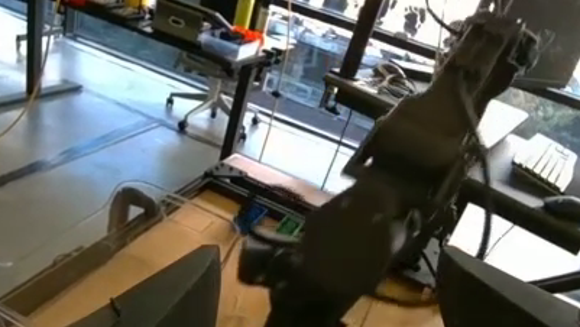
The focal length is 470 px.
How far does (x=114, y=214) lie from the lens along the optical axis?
2.268ft

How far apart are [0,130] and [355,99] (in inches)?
85.70

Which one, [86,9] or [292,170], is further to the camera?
[292,170]

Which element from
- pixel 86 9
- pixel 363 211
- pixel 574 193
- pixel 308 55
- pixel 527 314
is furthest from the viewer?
pixel 308 55

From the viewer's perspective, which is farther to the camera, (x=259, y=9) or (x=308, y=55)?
(x=308, y=55)

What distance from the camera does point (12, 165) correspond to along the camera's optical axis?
90.29 inches

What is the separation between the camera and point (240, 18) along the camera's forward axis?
2453 millimetres

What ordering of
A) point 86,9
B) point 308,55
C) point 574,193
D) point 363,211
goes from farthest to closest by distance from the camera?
point 308,55 → point 86,9 → point 574,193 → point 363,211

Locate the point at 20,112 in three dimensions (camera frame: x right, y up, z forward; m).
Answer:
(-1.623, 0.308, 2.807)

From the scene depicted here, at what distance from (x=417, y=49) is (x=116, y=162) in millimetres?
2021

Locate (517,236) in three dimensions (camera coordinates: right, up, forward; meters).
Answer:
(0.536, -0.173, 1.094)

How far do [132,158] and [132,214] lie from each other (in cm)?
210.4

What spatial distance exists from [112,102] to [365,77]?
2.50 metres

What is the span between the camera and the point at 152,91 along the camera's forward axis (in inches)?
146.44

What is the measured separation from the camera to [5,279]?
52.5 centimetres

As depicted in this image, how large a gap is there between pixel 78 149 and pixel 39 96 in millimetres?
748

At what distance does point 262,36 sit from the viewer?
2407 millimetres

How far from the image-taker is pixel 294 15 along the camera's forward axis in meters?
3.52

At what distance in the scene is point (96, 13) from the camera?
2.20m

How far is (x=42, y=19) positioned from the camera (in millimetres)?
2676

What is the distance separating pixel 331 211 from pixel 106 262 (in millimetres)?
394

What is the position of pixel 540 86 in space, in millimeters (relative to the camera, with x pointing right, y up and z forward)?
(631, 194, 1189)

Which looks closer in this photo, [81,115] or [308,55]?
[81,115]
